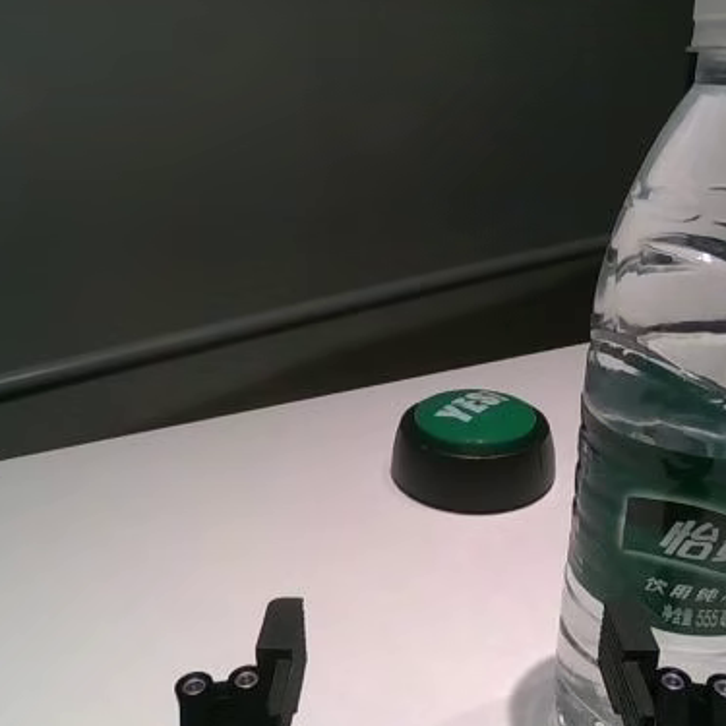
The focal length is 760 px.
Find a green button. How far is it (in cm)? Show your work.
Location: (473, 421)
Opposite edges: (417, 421), (537, 421)
Size in the image = 537 - 417 = 120 px
True size ≈ 6.2 cm
Distance from the camera = focal length * true size / size in the image = 760 * 6.2 / 120 = 39.3 cm
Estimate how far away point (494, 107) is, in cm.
98.7
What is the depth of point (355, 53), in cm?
86.3
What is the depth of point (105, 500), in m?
0.391
